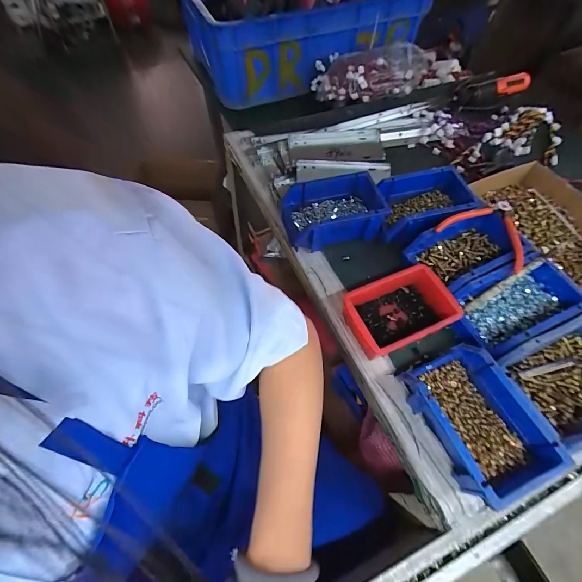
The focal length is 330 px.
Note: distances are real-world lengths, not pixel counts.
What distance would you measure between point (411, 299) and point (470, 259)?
0.122 metres

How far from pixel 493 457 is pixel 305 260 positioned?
14.45 inches

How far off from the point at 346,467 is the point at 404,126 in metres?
0.693

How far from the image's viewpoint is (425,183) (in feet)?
1.863

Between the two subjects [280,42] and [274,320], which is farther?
[280,42]

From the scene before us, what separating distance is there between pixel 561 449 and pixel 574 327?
16.3 cm

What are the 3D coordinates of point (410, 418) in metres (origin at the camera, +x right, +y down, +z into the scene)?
(0.158, 0.168, 0.427)

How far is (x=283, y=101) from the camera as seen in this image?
2.858 ft

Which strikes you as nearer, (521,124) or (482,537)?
(482,537)

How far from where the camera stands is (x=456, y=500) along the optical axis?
38.6 cm

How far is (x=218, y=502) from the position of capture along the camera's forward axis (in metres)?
0.451

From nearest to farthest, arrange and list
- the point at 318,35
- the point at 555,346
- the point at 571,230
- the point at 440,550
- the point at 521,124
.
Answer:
1. the point at 440,550
2. the point at 555,346
3. the point at 571,230
4. the point at 521,124
5. the point at 318,35

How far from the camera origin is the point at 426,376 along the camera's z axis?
16.74 inches

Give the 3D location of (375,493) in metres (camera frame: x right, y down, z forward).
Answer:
(0.132, 0.318, 0.511)

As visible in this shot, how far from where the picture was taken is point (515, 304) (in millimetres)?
485

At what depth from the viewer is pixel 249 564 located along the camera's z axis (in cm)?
23.7

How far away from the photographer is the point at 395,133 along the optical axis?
2.288 ft

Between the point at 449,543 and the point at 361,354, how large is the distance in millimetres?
239

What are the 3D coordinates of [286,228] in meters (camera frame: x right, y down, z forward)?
(-0.008, -0.110, 0.568)

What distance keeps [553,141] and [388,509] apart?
32.12 inches

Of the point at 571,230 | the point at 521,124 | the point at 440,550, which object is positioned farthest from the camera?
the point at 521,124

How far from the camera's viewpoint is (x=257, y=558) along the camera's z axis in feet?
0.782

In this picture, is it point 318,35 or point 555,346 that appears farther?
point 318,35
